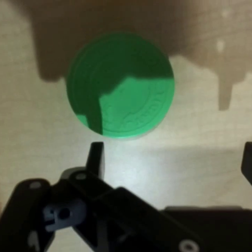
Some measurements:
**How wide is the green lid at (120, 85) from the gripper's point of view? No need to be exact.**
71 millimetres.

